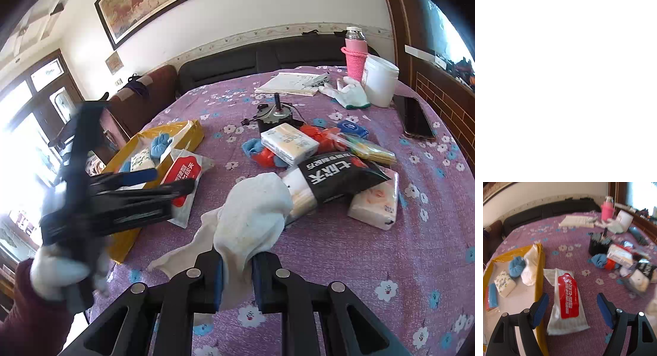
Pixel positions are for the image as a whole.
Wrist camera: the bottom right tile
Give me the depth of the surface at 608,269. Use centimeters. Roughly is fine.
18 centimeters
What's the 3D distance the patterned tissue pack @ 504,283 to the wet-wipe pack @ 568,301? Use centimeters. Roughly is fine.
17 centimeters
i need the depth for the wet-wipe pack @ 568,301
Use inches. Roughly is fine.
5 inches
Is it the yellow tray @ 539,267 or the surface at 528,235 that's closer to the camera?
the yellow tray @ 539,267
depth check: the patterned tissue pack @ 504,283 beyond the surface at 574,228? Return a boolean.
false
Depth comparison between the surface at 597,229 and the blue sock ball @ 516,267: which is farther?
the surface at 597,229
